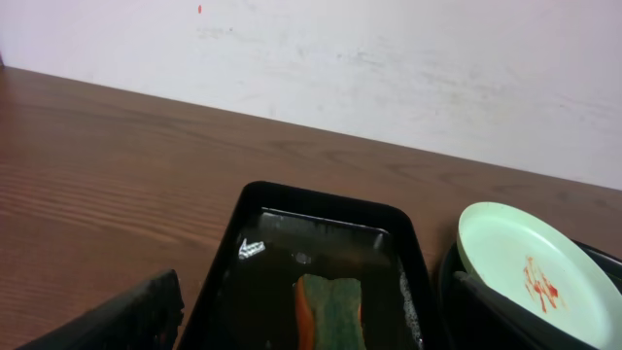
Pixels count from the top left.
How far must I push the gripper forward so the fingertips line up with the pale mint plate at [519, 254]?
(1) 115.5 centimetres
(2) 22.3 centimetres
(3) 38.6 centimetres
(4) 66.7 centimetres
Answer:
2
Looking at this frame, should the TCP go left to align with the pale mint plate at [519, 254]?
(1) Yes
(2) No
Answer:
2
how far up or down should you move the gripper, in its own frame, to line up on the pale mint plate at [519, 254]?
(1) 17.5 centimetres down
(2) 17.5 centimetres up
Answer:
1
